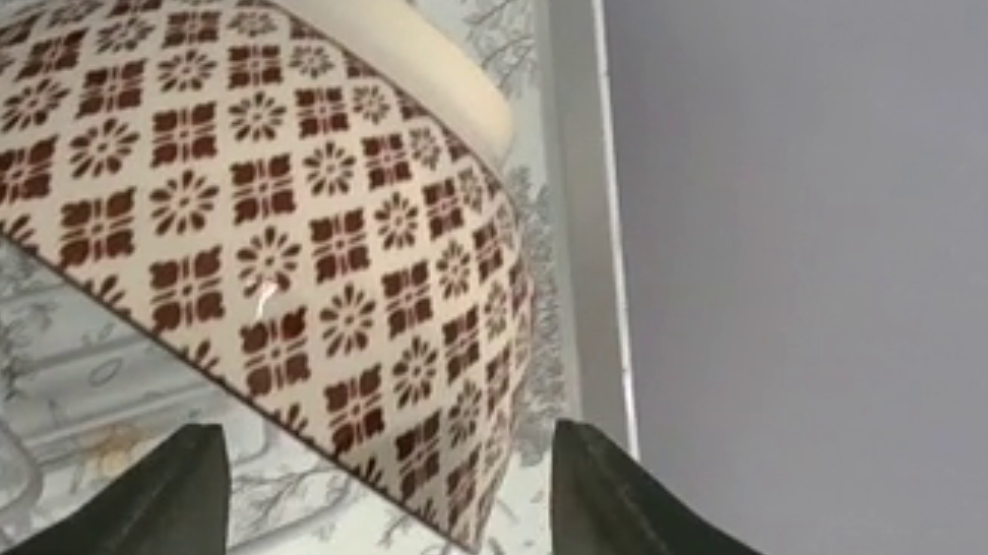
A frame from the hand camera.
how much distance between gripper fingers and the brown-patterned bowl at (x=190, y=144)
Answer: 0.045 meters in a straight line.
